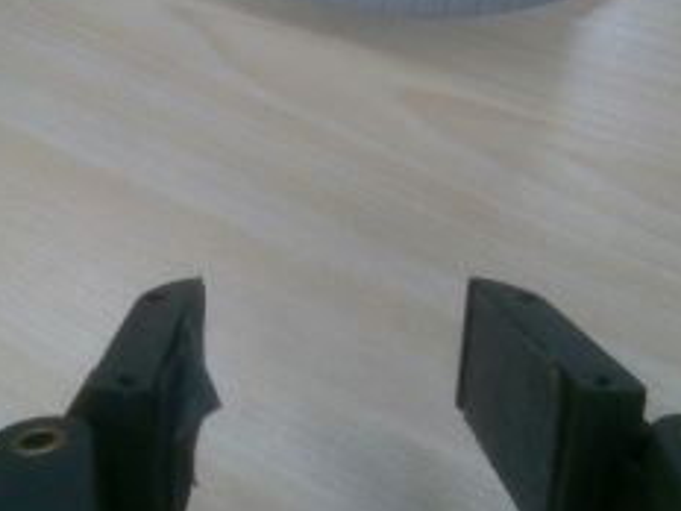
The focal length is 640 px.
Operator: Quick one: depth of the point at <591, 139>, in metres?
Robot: About 0.183 m.
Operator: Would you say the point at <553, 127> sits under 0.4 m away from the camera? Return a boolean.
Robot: True
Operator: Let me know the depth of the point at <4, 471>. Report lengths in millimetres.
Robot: About 58 mm.
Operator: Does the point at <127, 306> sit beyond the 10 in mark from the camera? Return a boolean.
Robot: False
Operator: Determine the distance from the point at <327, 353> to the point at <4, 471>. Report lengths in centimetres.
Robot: About 9.0 cm.
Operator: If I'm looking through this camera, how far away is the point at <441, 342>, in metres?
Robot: About 0.146 m.
